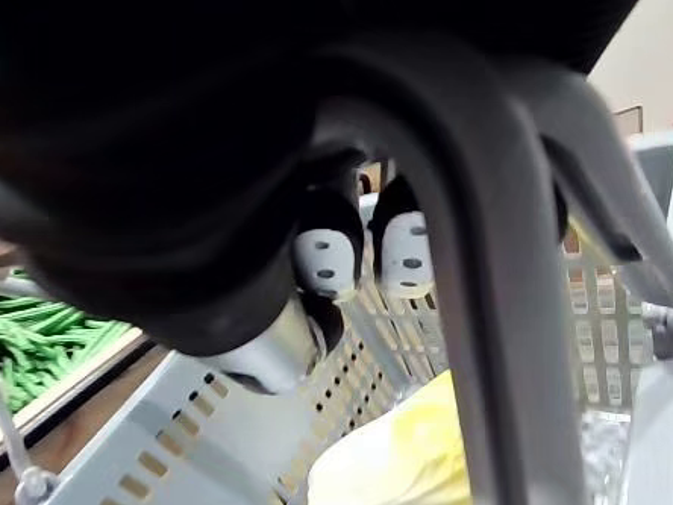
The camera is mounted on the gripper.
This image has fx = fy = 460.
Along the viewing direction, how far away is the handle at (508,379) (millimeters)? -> 53 millimeters.
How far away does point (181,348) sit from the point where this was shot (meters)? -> 0.081 meters.
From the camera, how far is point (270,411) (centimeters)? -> 30.0 centimeters.
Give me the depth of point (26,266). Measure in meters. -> 0.066 meters.
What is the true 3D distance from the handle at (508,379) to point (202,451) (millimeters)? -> 251 millimeters.
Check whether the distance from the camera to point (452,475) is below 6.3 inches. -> Nope.
